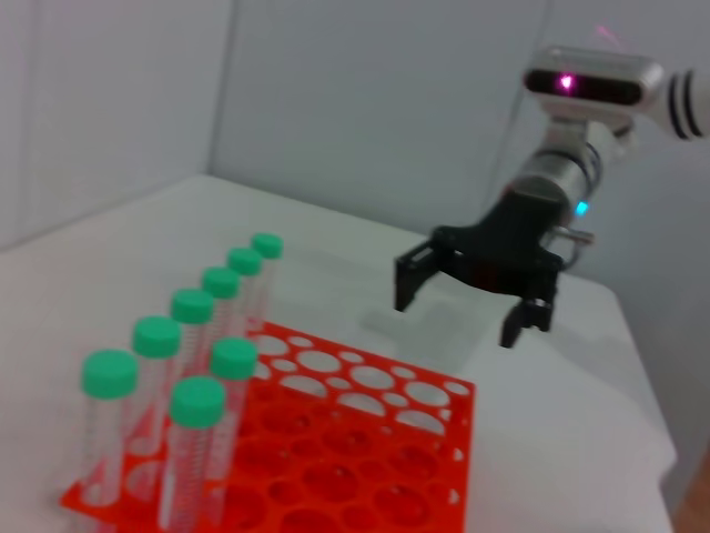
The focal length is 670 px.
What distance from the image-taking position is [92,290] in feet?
1.84

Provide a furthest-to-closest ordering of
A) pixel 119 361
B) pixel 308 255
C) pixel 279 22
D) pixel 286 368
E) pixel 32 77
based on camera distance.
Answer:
pixel 279 22 → pixel 308 255 → pixel 32 77 → pixel 286 368 → pixel 119 361

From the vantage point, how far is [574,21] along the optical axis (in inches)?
31.72

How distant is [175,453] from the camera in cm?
27.9

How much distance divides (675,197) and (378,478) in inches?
25.39

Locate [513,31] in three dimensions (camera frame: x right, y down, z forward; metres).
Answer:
(0.197, -0.283, 0.811)

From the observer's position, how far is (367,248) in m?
0.81

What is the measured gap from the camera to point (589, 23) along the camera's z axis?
804 mm

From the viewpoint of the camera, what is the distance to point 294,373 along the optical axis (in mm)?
420

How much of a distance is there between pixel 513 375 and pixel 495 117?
1.253ft

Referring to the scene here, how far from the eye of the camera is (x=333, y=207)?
36.45 inches

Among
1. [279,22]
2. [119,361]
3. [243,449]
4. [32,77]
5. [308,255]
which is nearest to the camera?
[119,361]

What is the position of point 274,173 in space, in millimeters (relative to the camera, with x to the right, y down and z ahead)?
(-100, -131, 925)

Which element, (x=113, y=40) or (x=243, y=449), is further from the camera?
(x=113, y=40)

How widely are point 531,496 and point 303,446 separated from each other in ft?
0.57

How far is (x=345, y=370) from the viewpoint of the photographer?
43.2 centimetres

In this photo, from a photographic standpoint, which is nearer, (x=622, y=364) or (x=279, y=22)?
(x=622, y=364)

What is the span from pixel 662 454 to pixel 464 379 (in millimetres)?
162

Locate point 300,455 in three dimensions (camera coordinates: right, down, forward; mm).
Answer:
(-25, 98, 355)

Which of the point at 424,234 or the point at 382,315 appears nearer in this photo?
the point at 382,315

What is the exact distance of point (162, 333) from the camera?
0.30 metres

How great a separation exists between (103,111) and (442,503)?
49.9 centimetres

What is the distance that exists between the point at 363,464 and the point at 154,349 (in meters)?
0.13
